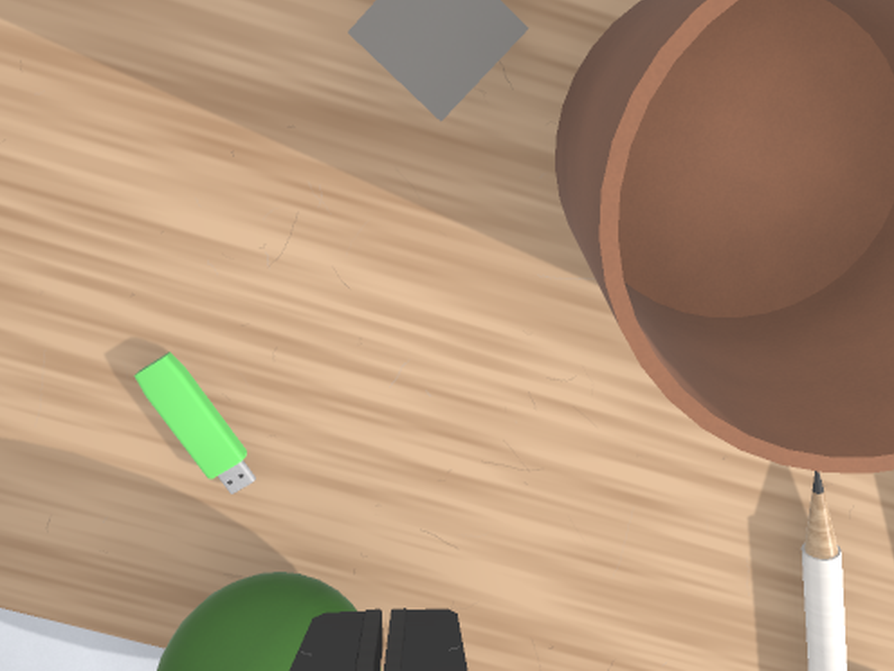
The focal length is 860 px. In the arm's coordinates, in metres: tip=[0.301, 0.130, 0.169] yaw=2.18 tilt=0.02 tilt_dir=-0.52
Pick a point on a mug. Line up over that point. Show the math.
Mug: at (833, 190)
Where the gripper would land: (436, 308)
Error right in the image ~ 0.099 m
Error up in the image ~ 0.031 m
Image right, in the arm's axes = (cos(yaw), sin(yaw)) = (cos(2.18), sin(2.18)) = (-0.572, 0.820)
Image up, in the arm's axes = (-sin(yaw), cos(yaw)) = (-0.820, -0.572)
Move = error right * image right + error up * image up = 0.099 * (-0.572, 0.820) + 0.031 * (-0.820, -0.572) = (-0.082, 0.063) m
New position = tip + move = (0.301, 0.130) + (-0.082, 0.063) = (0.219, 0.193) m
Length of the move = sqrt((-0.082)**2 + 0.063**2) = 0.103 m
Lined up before moving (within 0.02 m)? 0.103 >= 0.02, so no
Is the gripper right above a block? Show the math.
Block: at (438, 29)
Where the gripper would land: (436, 308)
Error right in the image ~ 0.003 m
Error up in the image ~ 0.071 m
Image right, in the arm's axes = (cos(yaw), sin(yaw)) = (cos(2.18), sin(2.18)) = (-0.572, 0.820)
Image up, in the arm's axes = (-sin(yaw), cos(yaw)) = (-0.820, -0.572)
Move = error right * image right + error up * image up = 0.003 * (-0.572, 0.820) + 0.071 * (-0.820, -0.572) = (-0.060, -0.038) m
New position = tip + move = (0.301, 0.130) + (-0.060, -0.038) = (0.241, 0.092) m
Length of the move = sqrt((-0.060)**2 + (-0.038)**2) = 0.071 m
Lined up (within 0.02 m)? 0.071 >= 0.02, so no
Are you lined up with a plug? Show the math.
Plug: at (195, 421)
Where the gripper would land: (436, 308)
Error right in the image ~ -0.064 m
Error up in the image ~ -0.029 m
Image right, in the arm's axes = (cos(yaw), sin(yaw)) = (cos(2.18), sin(2.18)) = (-0.572, 0.820)
Image up, in the arm's axes = (-sin(yaw), cos(yaw)) = (-0.820, -0.572)
Move = error right * image right + error up * image up = -0.064 * (-0.572, 0.820) + (-0.029) * (-0.820, -0.572) = (0.060, -0.036) m
New position = tip + move = (0.301, 0.130) + (0.060, -0.036) = (0.361, 0.094) m
Length of the move = sqrt(0.060**2 + (-0.036)**2) = 0.070 m
Lined up (within 0.02 m)? 0.070 >= 0.02, so no
